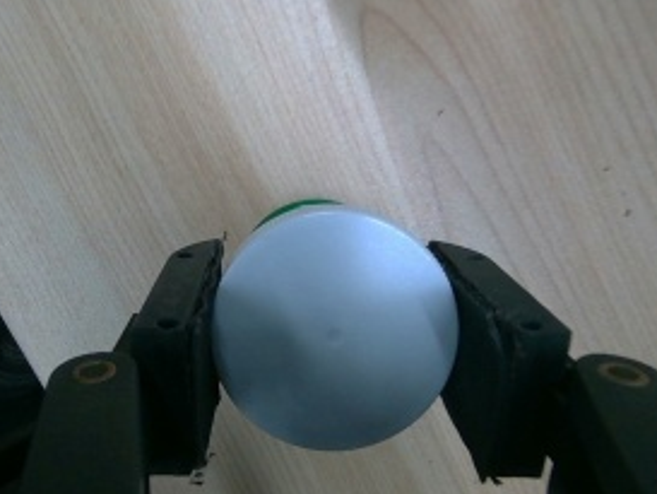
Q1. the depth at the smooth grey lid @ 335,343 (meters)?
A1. That's 0.079 meters.

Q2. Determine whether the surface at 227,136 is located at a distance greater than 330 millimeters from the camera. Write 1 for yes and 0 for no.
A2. 0

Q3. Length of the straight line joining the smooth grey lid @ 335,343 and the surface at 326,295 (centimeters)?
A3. I get 0.7 centimeters.

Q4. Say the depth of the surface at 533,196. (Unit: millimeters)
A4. 154 millimeters or so.

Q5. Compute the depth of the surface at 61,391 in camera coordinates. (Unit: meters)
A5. The surface at 61,391 sits about 0.062 meters away.

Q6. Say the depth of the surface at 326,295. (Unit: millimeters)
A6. That's 80 millimeters.

